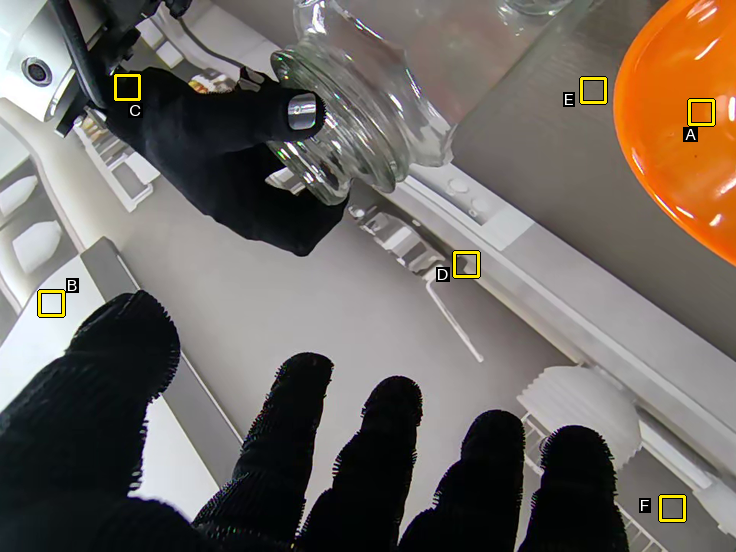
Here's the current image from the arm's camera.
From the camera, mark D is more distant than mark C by 29.8 centimeters.
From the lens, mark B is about 59.0 centimeters away.
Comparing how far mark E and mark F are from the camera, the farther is mark F.
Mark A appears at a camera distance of 20.8 centimeters.
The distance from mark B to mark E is 71.1 centimeters.
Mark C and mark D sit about 39.9 centimeters from each other.
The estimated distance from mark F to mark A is 36.1 centimeters.
